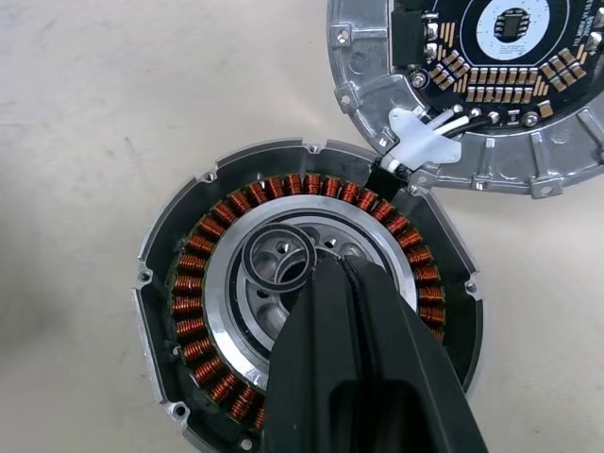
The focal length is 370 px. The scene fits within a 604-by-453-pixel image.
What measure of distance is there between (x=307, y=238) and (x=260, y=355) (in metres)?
0.034

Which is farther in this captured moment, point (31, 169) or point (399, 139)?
point (31, 169)

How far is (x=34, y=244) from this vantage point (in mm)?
125

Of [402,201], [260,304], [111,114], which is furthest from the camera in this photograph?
[111,114]

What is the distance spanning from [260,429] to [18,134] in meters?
0.141

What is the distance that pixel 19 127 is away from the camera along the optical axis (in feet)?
0.473

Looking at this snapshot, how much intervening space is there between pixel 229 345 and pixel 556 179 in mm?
100

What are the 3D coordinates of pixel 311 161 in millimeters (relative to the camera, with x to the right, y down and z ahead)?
(5, -22, 123)

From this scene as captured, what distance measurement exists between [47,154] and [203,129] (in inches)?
2.33

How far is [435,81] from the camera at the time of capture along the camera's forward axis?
10.4 cm

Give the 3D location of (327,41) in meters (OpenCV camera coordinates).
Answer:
(0.009, -0.053, 0.105)

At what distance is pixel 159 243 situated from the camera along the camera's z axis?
102 millimetres

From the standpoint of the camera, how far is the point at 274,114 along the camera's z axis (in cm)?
16.0

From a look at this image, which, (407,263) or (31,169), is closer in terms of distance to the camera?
(407,263)

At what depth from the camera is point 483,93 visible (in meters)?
0.103

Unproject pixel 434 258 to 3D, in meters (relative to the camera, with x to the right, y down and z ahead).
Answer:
(0.042, 0.009, 0.114)

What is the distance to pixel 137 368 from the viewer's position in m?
0.112

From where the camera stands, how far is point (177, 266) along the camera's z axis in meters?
0.105

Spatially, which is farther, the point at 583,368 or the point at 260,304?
the point at 583,368

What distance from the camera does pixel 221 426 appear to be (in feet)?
0.290

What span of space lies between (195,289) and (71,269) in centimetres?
5.2

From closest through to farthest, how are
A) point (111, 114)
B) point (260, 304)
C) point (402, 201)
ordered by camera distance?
point (260, 304) < point (402, 201) < point (111, 114)

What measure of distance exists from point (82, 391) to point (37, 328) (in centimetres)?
2.5
